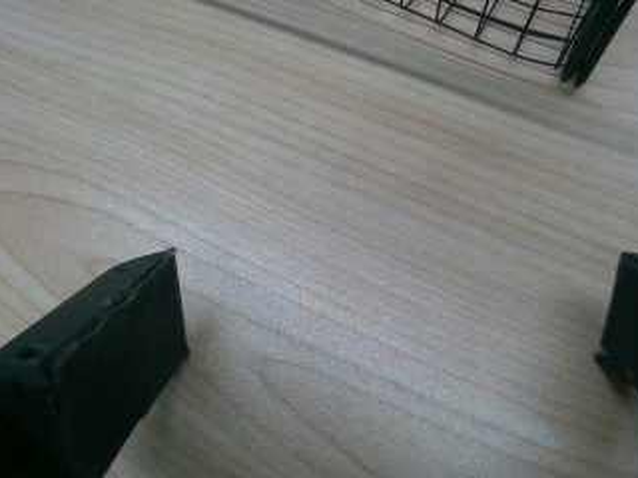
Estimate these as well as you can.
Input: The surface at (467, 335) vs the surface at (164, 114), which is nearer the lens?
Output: surface at (467, 335)
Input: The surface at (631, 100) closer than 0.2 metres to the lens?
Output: yes
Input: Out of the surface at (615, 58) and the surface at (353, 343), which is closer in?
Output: surface at (353, 343)
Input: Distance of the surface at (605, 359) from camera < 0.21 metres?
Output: yes
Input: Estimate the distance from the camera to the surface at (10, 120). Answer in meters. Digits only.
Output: 0.133
